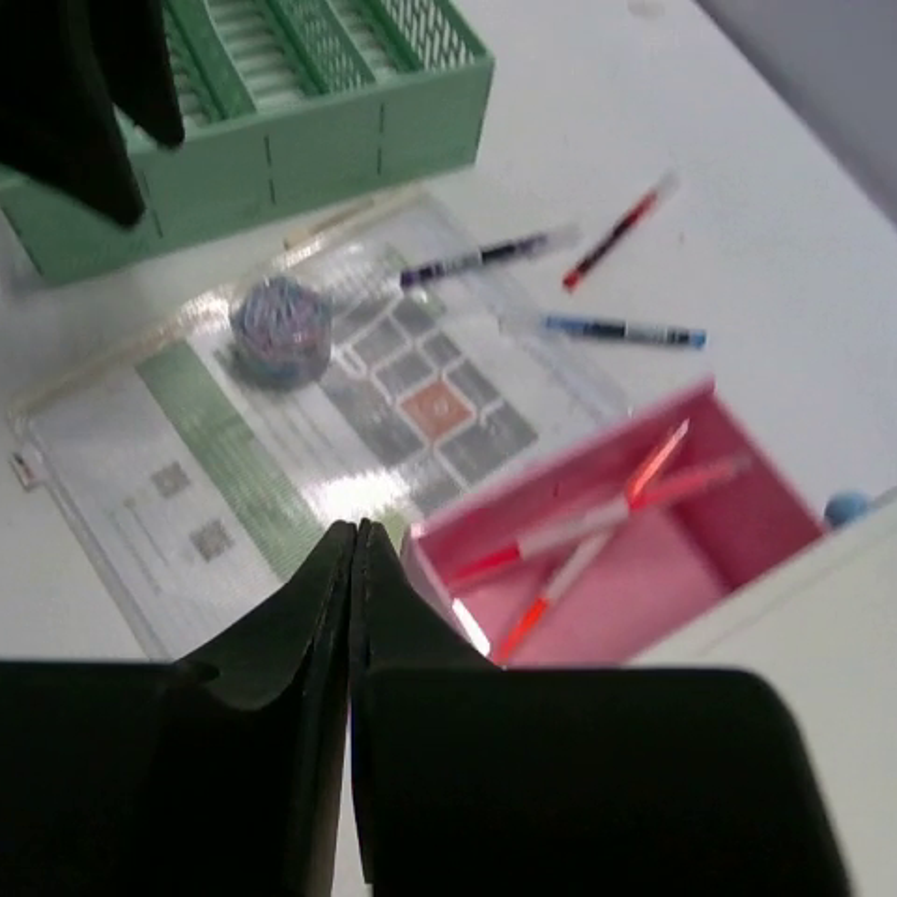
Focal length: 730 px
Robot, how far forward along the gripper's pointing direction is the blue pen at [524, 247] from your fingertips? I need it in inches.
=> 14 in
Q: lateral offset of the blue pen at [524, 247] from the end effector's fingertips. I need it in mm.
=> Right: 99 mm
